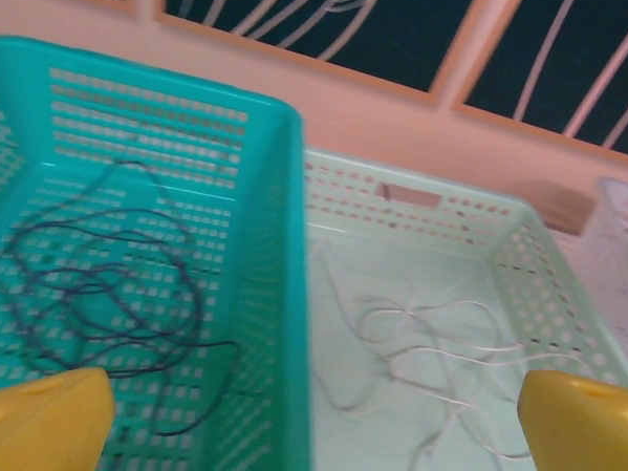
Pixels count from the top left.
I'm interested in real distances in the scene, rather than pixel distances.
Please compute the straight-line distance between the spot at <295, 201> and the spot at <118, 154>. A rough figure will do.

About 8 inches.

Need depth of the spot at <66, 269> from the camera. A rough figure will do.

About 12 inches.

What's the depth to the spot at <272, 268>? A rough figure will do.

About 10 inches.

